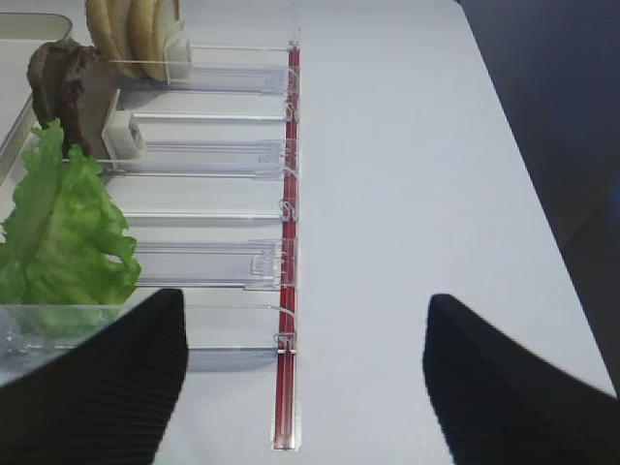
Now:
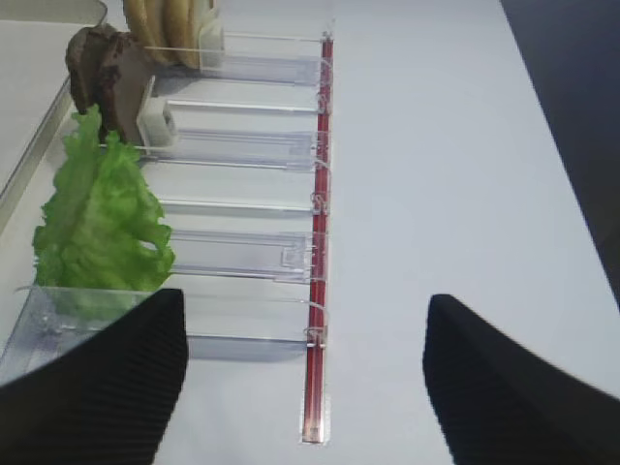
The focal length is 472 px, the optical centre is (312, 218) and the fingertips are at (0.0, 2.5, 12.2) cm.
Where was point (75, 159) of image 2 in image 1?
[36, 174]
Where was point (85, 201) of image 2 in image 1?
[48, 216]
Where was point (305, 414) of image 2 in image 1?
[276, 421]
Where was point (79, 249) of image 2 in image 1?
[44, 266]
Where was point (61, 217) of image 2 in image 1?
[23, 233]
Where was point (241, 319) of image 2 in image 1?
[211, 329]
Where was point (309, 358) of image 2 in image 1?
[280, 365]
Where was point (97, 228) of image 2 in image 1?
[61, 243]
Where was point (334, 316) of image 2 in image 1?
[304, 322]
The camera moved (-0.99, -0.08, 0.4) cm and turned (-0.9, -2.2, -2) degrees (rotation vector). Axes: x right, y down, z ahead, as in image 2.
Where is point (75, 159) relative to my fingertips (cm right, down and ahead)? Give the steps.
Match in image 1: (36, 174)
Lens distortion: small
Without the rotation = (36, 174) rotated by (0.9, 2.2, 2) degrees = (61, 158)
Disparity in x = 61 - 75 = -14 px
Pixels from centre = 61 - 312 = -251 px
Depth = (focal length * move right - pixels from centre * move ahead) / disparity = (472 * (-0.99) - (-251) * 0.4) / (-14) = (-467.28 - (-100.4)) / (-14) = -366.88 / (-14) = 26.2 cm
Right of the camera ≈ -13.0 cm
Down from the camera ≈ -3.2 cm
Offset = (right, down, depth) - fingertips = (-13.0, -3.2, 26.2) - (0.0, 2.5, 12.2) = (-13.0, -5.7, 14.0) cm
Would the fingertips close on that exact spot? no
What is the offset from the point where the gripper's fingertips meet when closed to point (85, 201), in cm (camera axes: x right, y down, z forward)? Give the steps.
Match in image 1: (48, 216)
Lens distortion: small
Without the rotation = (48, 216) rotated by (0.9, 2.2, 2) degrees = (72, 200)
Disparity in x = 72 - 85 = -13 px
Pixels from centre = 72 - 312 = -240 px
Depth = (focal length * move right - pixels from centre * move ahead) / disparity = (472 * (-0.99) - (-240) * 0.4) / (-13) = (-467.28 - (-96)) / (-13) = -371.28 / (-13) = 28.6 cm
Right of the camera = (x - centre x) * depth / focal length = (85 - 312) * 28.6 / 472 = -13.8 cm
Down from the camera = (y - centre y) * depth / focal length = (201 - 218) * 28.6 / 472 = -1.0 cm
Offset = (right, down, depth) - fingertips = (-13.8, -1.0, 28.6) - (0.0, 2.5, 12.2) = (-13.8, -3.5, 16.4) cm
Would the fingertips close on that exact spot? no
